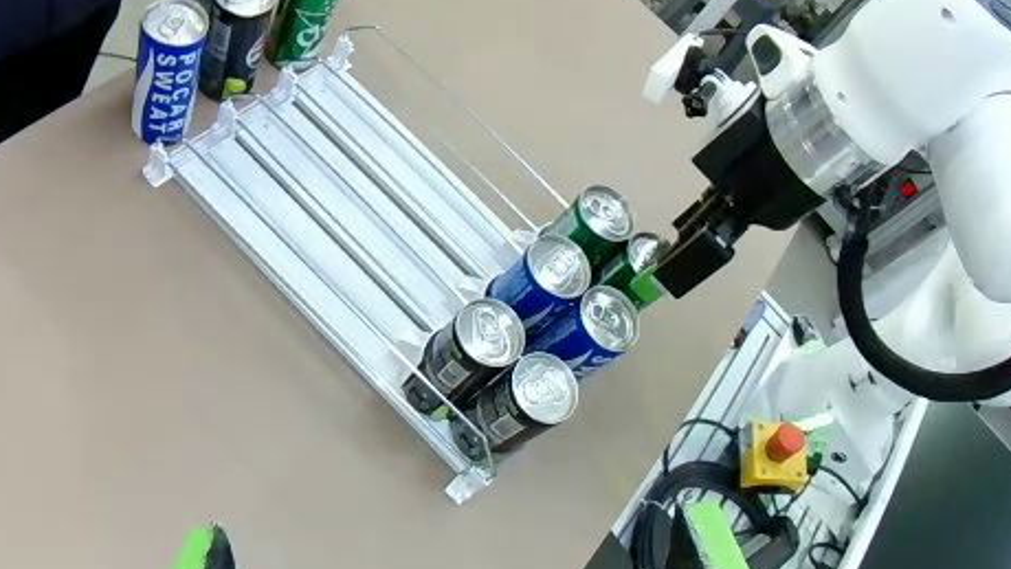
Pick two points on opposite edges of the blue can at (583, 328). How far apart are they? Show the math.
Physical size ≈ 5.0 cm
Endpoints: (567, 310), (612, 362)
Apparent size = √((612 - 567)² + (362 - 310)²) = 69 px
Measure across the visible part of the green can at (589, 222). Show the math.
Physical size ≈ 5.5 cm
Endpoints: (569, 204), (621, 252)
Apparent size = √((621 - 569)² + (252 - 204)²) = 71 px
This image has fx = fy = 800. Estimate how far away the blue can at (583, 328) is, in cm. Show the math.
Distance from the camera = focal length · physical size / apparent size = 800 · 5.0 / 69 = 58.0 cm
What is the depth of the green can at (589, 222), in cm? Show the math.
Distance from the camera = focal length · physical size / apparent size = 800 · 5.5 / 71 = 62.0 cm
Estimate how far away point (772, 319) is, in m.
1.032
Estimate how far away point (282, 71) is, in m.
0.702
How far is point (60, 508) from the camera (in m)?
0.518
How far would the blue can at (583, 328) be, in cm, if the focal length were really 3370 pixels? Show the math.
Distance from the camera = focal length · physical size / apparent size = 3370 · 5.0 / 69 = 244.2 cm
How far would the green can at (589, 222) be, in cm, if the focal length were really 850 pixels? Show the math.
Distance from the camera = focal length · physical size / apparent size = 850 · 5.5 / 71 = 65.8 cm
